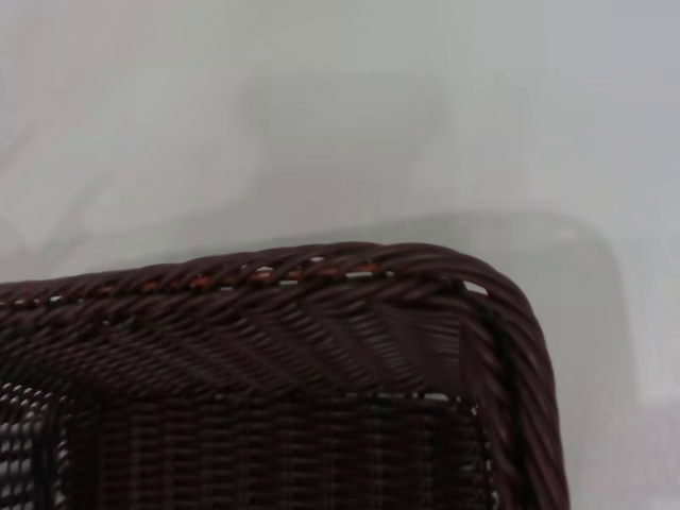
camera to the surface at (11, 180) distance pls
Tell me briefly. Approximately 428 millimetres.
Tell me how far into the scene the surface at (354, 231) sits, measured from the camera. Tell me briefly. It's roughly 335 millimetres from the lens.
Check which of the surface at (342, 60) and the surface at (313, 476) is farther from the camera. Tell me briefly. The surface at (342, 60) is deeper.
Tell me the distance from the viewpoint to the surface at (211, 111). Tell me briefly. 384 millimetres from the camera.
